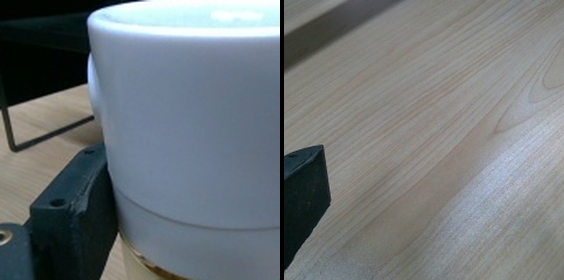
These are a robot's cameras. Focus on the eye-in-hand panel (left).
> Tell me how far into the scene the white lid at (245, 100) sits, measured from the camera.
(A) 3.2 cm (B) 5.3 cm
B
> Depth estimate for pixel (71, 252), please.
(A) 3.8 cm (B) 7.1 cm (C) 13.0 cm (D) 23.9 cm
B
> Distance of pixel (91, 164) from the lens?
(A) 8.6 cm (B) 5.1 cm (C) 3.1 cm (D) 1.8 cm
A
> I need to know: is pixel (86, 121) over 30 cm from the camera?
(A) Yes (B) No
A
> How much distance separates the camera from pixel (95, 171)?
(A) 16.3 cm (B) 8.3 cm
B
